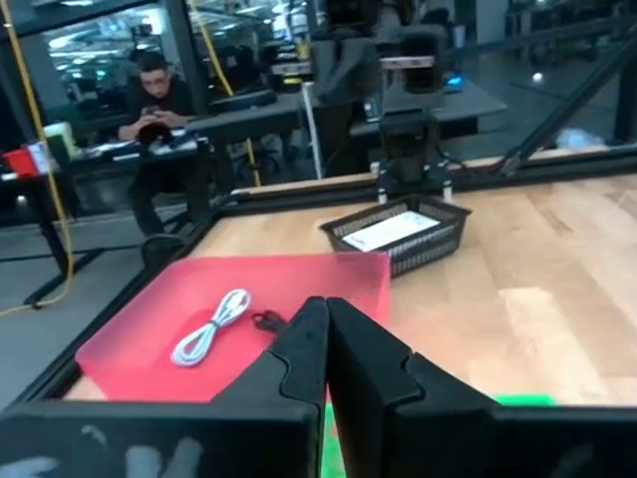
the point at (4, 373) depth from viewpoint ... 185 cm
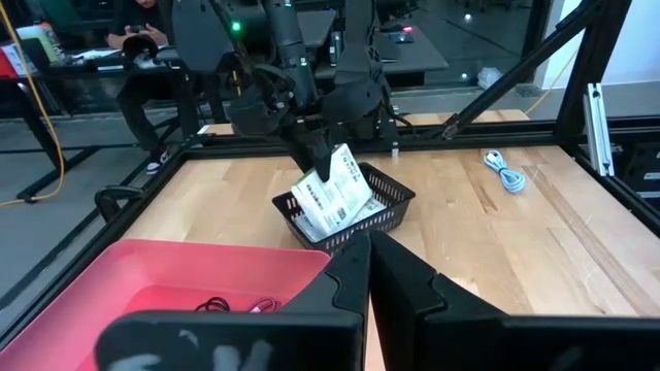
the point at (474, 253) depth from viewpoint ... 41 cm
